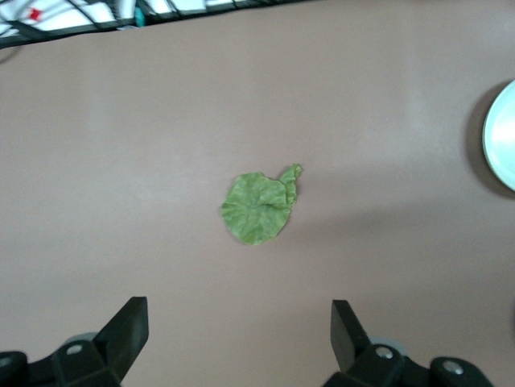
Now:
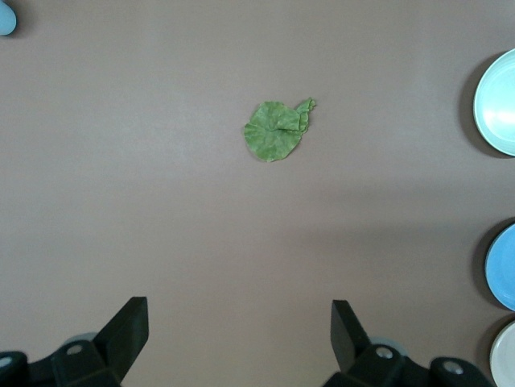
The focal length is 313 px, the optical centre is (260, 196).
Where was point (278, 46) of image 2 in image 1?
[248, 108]
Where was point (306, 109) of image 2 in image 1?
[292, 177]
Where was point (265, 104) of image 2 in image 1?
[243, 177]
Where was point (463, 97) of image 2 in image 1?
[469, 138]
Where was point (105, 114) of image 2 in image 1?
[51, 214]
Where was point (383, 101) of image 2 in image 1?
[379, 155]
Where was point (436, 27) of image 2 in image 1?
[425, 65]
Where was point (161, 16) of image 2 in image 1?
[105, 92]
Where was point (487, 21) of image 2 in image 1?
[479, 51]
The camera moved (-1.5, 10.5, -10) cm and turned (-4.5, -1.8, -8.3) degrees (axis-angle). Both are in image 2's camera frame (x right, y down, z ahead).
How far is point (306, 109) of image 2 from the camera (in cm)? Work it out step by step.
In image 1: (292, 177)
Lens distortion: small
With the camera's turn undone = (292, 177) rotated by (4.5, 1.8, 8.3) degrees = (306, 158)
Disparity in y = 158 - 109 = 49 px
Pixels from centre = 158 - 196 = -38 px
Depth = (focal length * move down - pixels from centre * move ahead) / disparity = (313 * 10.5 - (-38) * (-10)) / 49 = (3286.5 - 380) / 49 = 2906.5 / 49 = 59.3 cm
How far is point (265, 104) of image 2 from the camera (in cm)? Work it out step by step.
In image 1: (243, 177)
Lens distortion: small
With the camera's turn undone = (243, 177) rotated by (4.5, 1.8, 8.3) degrees = (257, 151)
Disparity in y = 151 - 104 = 47 px
Pixels from centre = 151 - 196 = -45 px
Depth = (focal length * move down - pixels from centre * move ahead) / disparity = (313 * 10.5 - (-45) * (-10)) / 47 = (3286.5 - 450) / 47 = 2836.5 / 47 = 60.4 cm
